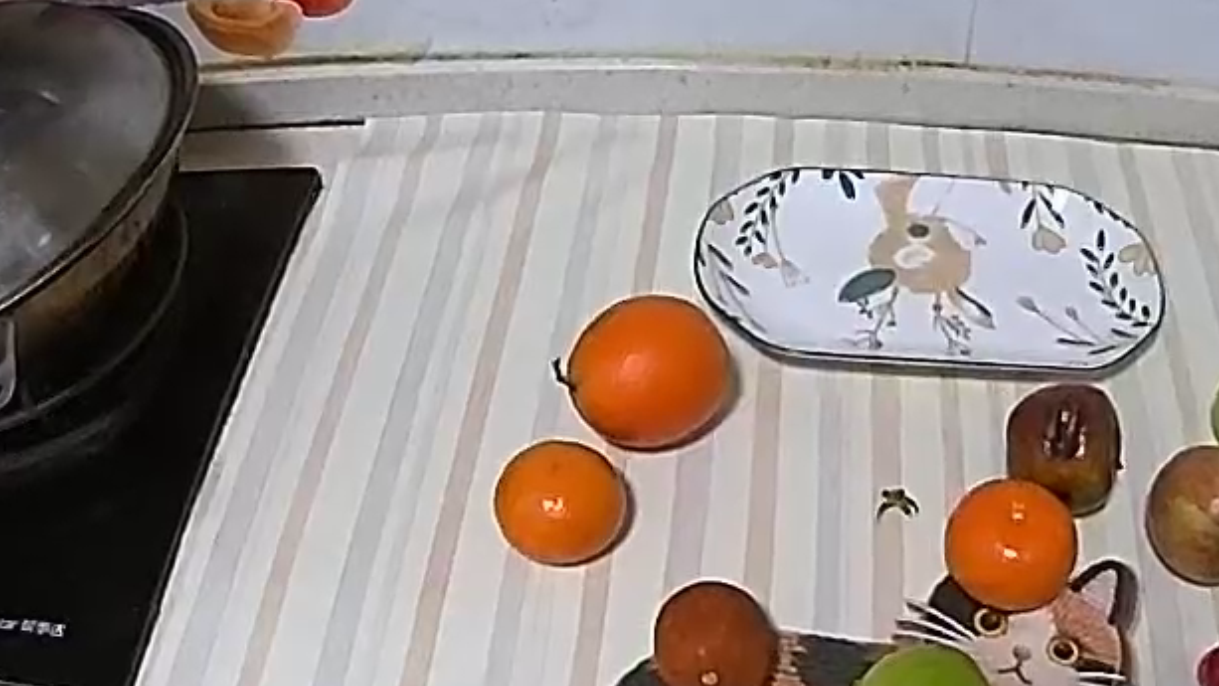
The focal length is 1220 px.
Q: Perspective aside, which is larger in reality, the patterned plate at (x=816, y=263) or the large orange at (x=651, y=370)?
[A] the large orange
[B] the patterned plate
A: B
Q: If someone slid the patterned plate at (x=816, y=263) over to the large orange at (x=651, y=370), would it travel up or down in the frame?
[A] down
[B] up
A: A
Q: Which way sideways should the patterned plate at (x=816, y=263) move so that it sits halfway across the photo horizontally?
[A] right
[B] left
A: B
